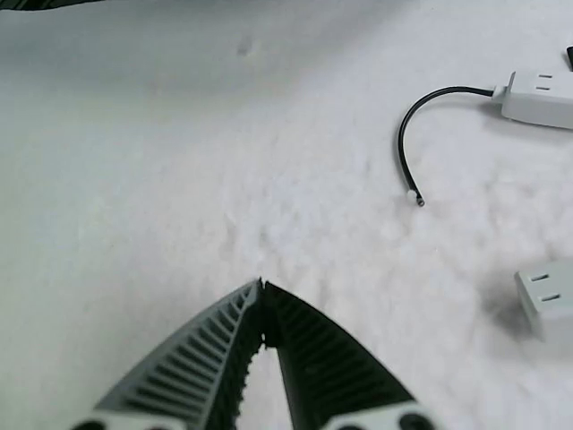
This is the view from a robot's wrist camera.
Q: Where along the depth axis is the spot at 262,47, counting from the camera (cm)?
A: The spot at 262,47 sits about 28.4 cm away.
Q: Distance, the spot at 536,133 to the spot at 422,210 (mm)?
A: Just about 74 mm.
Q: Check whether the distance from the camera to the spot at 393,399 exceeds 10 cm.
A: nope
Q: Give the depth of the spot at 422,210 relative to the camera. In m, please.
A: About 0.204 m from the camera.
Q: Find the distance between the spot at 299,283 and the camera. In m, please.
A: Estimated at 0.197 m.
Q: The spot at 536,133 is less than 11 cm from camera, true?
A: nope
